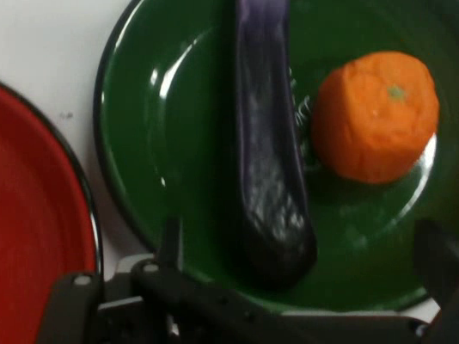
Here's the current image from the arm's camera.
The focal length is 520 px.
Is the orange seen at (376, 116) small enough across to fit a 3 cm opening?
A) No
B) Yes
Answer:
A
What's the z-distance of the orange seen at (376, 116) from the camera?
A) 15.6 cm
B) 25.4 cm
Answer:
B
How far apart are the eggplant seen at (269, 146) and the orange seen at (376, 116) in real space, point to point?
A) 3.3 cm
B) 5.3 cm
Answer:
B
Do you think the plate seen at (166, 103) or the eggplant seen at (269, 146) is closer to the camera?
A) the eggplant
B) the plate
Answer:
A
